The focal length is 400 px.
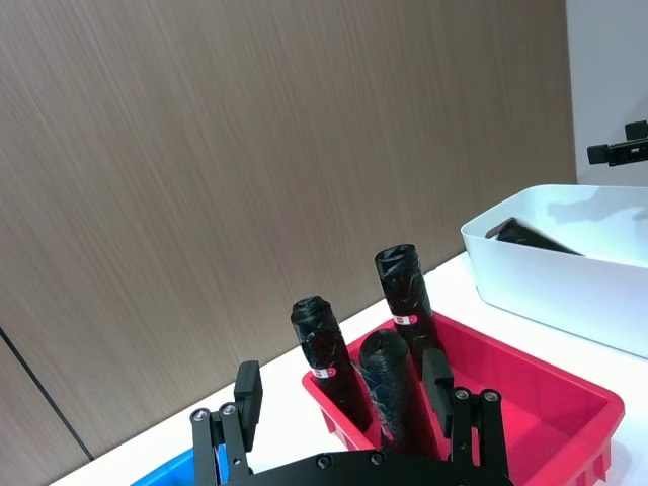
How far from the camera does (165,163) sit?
493 millimetres

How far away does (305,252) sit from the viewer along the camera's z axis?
60.2cm

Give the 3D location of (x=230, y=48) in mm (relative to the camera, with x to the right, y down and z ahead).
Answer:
(-120, -239, 501)

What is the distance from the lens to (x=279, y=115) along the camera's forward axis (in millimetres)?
546

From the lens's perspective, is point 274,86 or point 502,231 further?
point 502,231

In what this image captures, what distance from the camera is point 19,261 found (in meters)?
0.444

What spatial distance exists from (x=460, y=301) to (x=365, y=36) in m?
0.421

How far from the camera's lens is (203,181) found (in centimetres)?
51.7

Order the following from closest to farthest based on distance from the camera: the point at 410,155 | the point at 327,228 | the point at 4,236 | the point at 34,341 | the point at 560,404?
the point at 560,404
the point at 4,236
the point at 34,341
the point at 327,228
the point at 410,155

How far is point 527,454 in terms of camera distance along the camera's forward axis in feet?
1.171

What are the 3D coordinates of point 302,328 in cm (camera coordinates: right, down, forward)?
(-2.3, 8.8, 38.6)

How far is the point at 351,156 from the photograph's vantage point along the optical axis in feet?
1.986

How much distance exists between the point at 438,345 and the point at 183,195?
0.364m

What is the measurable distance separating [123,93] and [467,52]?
535 millimetres

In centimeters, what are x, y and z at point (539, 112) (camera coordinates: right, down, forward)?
(41.5, -24.3, 77.0)

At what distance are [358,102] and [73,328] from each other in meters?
0.486

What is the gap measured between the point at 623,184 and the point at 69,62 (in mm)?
955

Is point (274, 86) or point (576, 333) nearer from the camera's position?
point (576, 333)

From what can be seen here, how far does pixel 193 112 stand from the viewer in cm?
49.7

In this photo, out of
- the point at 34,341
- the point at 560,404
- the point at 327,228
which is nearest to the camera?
the point at 560,404

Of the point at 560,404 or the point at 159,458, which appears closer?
the point at 560,404

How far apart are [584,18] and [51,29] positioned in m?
0.856

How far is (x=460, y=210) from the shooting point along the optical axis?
2.378 feet
